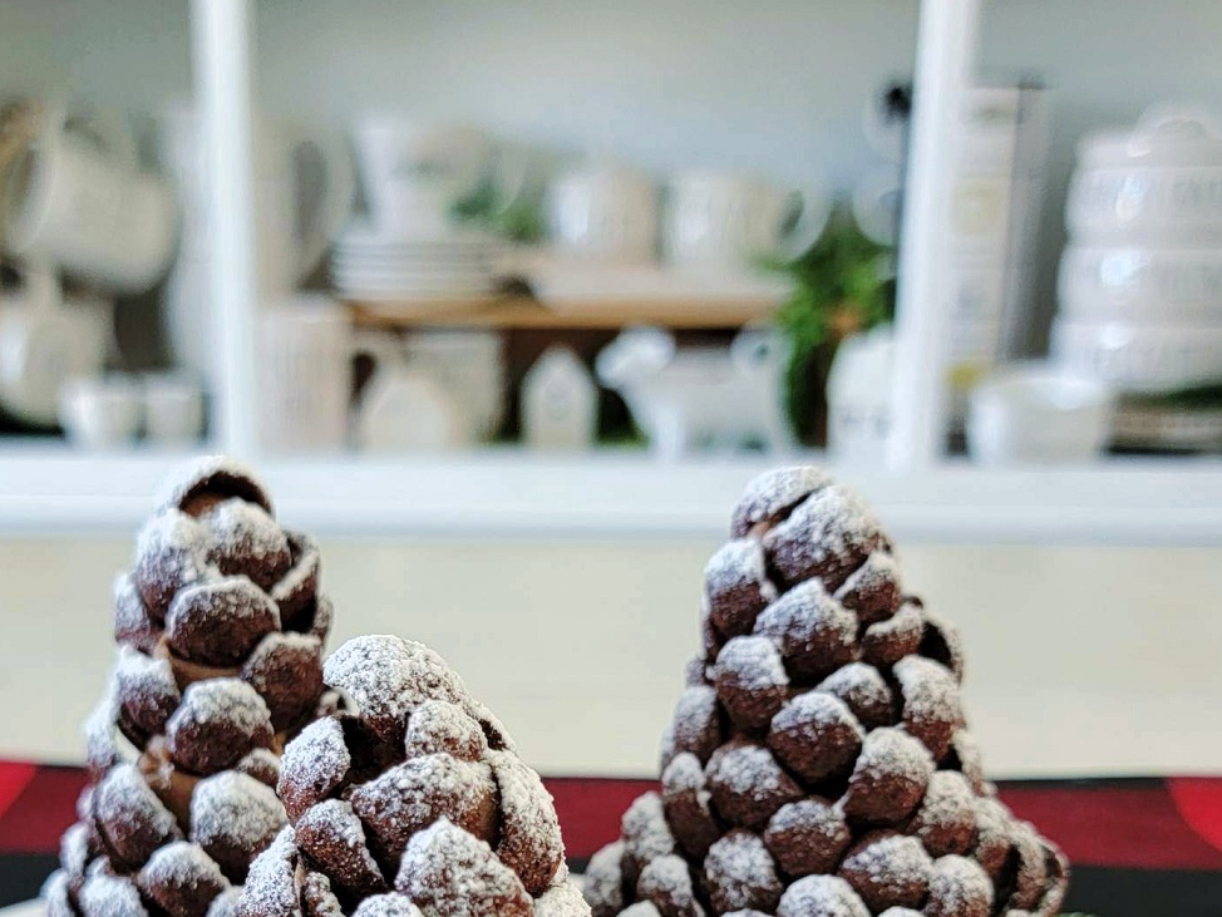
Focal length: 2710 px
Is the white mug at (90, 205)'s width under 16 centimetres? True or false?
Answer: true
What's the overall length of the stacked plate at (414, 265)? Round it. Write numbers in words.
Answer: twelve centimetres
What's the distance to the white bowl at (1161, 282) from the camera position? Round it. Write numbers in words.
Answer: one hundred eighty-nine centimetres
What distance separates the white mug at (90, 205) from the camera? Round it. Write numbers in words.
Answer: one hundred ninety-six centimetres
